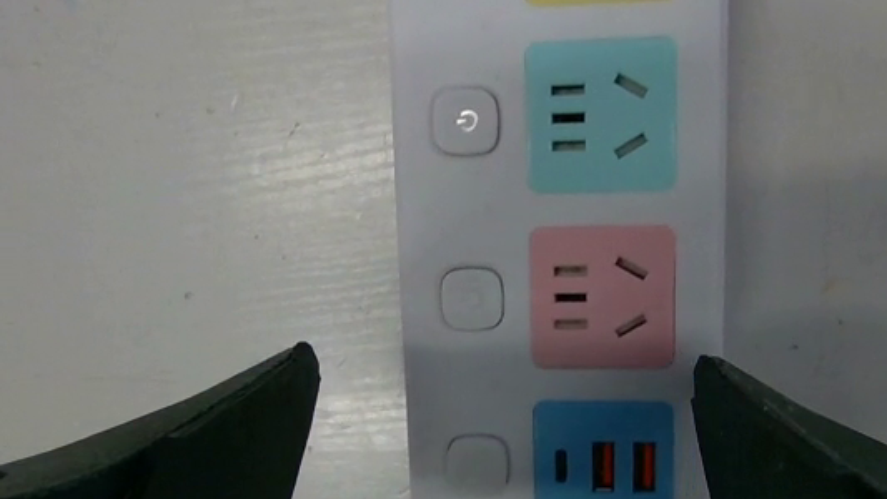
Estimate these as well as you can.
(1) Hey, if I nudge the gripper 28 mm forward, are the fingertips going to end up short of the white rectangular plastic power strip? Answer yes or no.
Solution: Yes
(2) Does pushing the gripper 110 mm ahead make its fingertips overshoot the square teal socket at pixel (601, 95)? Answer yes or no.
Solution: Yes
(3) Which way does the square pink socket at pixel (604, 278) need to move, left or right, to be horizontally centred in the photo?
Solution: left
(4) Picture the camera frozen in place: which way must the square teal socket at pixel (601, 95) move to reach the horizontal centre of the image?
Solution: left
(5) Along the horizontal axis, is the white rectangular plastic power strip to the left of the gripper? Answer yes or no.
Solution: No
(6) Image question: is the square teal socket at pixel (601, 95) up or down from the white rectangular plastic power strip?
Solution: down
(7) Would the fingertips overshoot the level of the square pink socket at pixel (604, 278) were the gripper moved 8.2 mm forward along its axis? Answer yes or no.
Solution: No
